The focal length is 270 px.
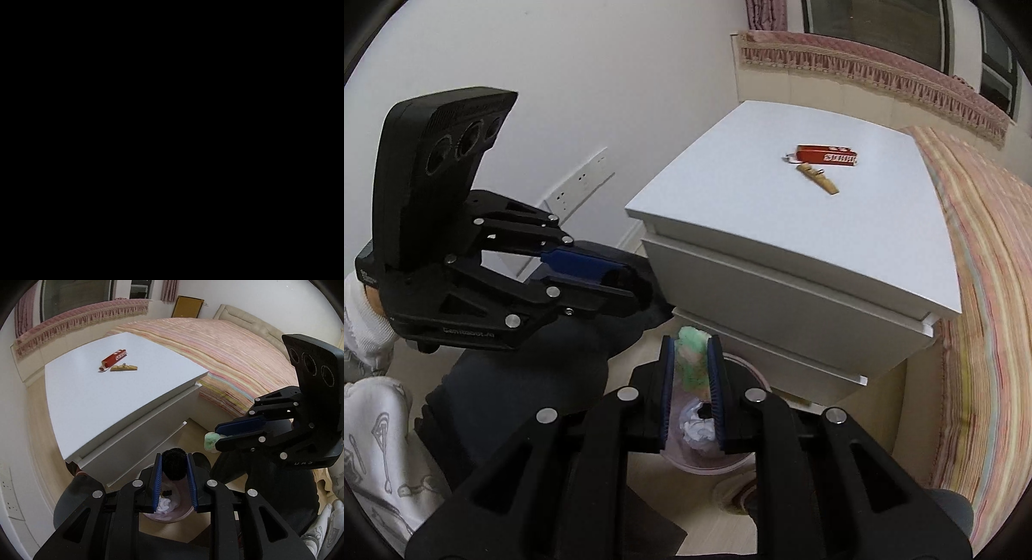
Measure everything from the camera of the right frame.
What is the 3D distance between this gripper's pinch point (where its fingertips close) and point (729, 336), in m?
0.287

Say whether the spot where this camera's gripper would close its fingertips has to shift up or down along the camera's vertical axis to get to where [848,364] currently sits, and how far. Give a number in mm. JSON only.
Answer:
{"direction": "down", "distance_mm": 72}

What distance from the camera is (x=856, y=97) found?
106.1 cm

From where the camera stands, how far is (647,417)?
0.073 m

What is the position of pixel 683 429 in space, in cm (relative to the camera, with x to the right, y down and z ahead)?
(-0.8, 33.4, 52.9)

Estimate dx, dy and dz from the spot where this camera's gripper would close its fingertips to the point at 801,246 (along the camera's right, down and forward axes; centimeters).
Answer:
(9.2, -6.4, 7.1)

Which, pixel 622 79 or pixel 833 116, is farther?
pixel 622 79

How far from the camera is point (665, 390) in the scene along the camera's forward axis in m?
0.085

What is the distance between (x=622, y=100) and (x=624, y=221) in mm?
408

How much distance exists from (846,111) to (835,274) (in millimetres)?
1680

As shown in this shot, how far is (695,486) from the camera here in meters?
0.458

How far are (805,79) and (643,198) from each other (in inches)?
63.53

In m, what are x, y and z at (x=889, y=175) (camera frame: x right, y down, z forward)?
(0.253, -0.130, 0.240)

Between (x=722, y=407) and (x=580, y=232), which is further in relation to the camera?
(x=580, y=232)

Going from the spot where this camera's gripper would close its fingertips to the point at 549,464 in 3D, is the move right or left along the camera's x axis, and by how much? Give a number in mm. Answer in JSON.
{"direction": "left", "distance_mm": 36}

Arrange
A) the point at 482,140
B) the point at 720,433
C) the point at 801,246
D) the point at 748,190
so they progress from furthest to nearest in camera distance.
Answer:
the point at 748,190 → the point at 801,246 → the point at 482,140 → the point at 720,433

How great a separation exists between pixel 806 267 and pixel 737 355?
0.980 feet

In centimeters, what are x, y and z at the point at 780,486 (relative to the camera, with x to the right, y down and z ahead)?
(2.1, 4.6, 4.3)

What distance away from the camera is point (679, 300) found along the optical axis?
39.6 centimetres

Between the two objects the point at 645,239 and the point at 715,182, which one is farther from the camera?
the point at 645,239

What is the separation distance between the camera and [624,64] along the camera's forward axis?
59.5 cm

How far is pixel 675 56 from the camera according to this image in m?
0.775

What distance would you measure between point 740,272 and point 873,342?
0.168m

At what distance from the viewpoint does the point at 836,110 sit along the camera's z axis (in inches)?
47.79

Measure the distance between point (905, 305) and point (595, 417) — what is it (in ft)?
0.796

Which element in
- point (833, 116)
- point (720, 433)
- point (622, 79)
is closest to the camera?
point (720, 433)

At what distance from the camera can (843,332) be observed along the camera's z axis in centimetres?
24.6
